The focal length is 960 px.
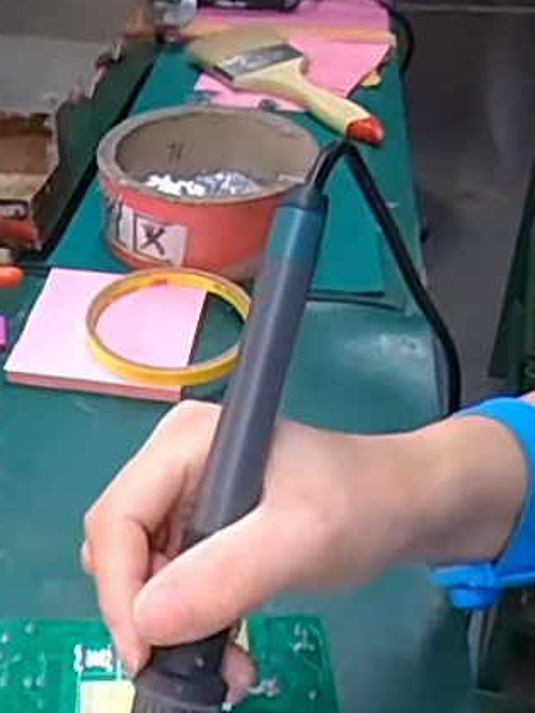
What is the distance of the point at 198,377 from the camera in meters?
0.443

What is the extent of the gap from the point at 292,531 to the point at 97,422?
22.0 cm

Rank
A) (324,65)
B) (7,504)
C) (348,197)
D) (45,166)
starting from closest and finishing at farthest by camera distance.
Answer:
1. (7,504)
2. (45,166)
3. (348,197)
4. (324,65)

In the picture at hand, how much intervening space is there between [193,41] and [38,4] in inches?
5.18

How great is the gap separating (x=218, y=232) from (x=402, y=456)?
0.828 feet

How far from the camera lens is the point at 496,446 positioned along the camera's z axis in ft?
0.987

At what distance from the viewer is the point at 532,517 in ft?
1.027

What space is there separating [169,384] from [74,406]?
0.046 metres

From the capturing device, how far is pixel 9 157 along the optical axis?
0.534 meters

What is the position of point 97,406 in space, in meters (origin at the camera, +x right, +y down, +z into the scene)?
(-0.079, 0.023, 0.445)

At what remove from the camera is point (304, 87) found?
0.701m

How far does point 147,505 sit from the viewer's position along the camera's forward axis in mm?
240

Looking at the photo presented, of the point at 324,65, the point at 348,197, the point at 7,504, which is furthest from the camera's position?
the point at 324,65

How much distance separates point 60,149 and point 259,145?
123mm

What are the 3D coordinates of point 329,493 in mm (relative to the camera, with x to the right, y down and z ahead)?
(15, 34, 246)

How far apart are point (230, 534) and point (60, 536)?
0.168 meters

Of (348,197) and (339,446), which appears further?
(348,197)

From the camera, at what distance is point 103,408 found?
1.457 ft

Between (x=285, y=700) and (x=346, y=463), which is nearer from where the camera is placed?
(x=346, y=463)

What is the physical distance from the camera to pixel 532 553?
12.64 inches

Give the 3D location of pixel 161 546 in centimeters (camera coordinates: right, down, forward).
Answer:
(-2.9, 5.0, 25.7)

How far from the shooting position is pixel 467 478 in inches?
11.25
